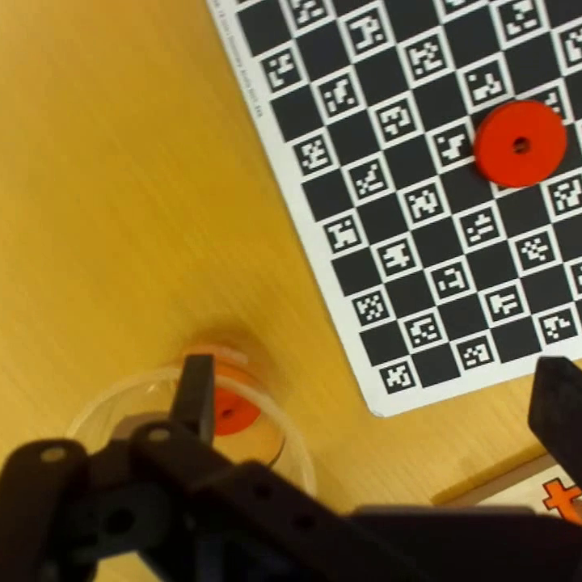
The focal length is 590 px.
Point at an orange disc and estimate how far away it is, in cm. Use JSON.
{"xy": [521, 134], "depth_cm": 25.2}
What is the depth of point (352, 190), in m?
0.278
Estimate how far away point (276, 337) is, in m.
0.309
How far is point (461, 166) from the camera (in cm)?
26.9
